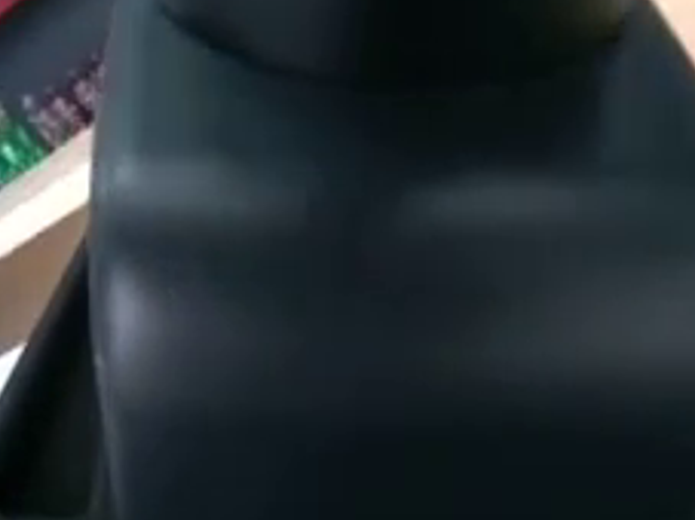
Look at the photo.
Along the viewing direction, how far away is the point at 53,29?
Approximately 2205 mm.
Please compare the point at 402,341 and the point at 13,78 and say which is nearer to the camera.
The point at 402,341.
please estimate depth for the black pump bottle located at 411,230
Approximately 56 mm.
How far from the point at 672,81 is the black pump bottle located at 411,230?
Approximately 22 mm.
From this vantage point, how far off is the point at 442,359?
Approximately 56 mm.
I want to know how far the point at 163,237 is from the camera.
Approximately 55 mm.
